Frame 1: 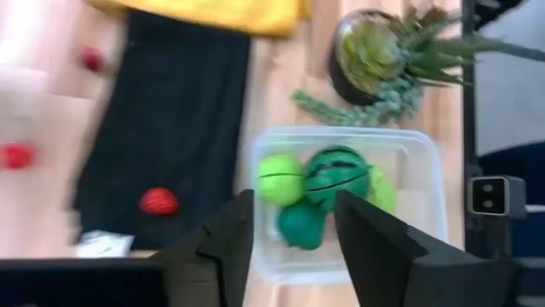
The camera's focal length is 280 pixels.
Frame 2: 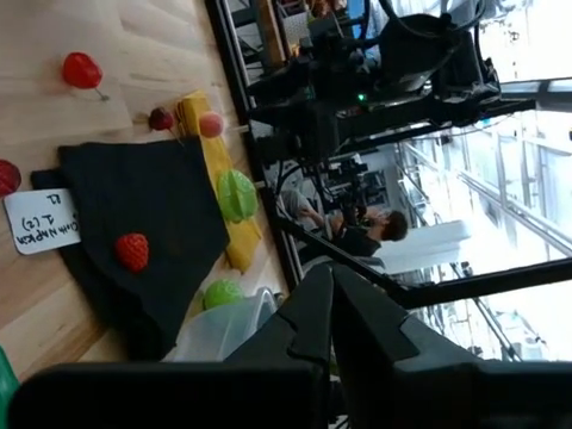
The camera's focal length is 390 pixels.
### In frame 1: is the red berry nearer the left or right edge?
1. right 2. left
2

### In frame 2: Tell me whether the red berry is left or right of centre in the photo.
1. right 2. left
2

